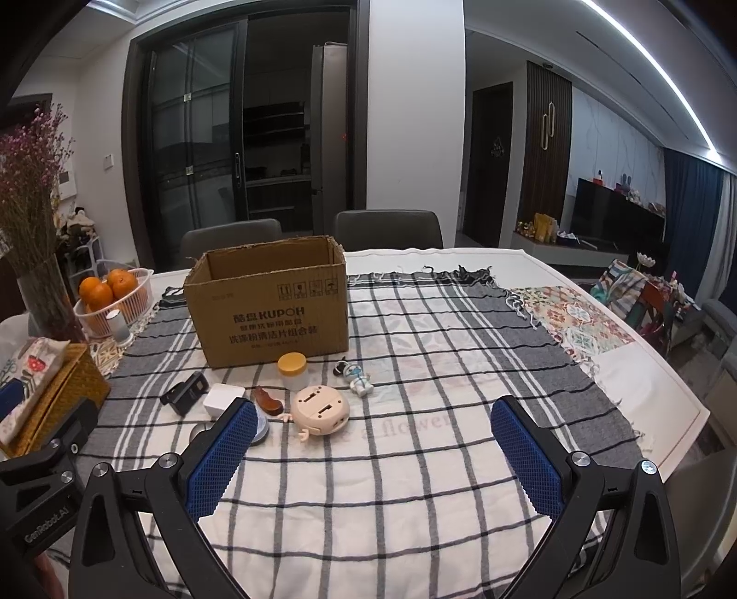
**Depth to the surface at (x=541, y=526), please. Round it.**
20 centimetres

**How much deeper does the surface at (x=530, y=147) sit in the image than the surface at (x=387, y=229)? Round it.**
122 centimetres

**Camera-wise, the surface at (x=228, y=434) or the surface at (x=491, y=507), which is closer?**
the surface at (x=228, y=434)

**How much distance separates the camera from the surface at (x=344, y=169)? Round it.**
163 centimetres

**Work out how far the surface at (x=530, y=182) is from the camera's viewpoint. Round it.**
235 centimetres

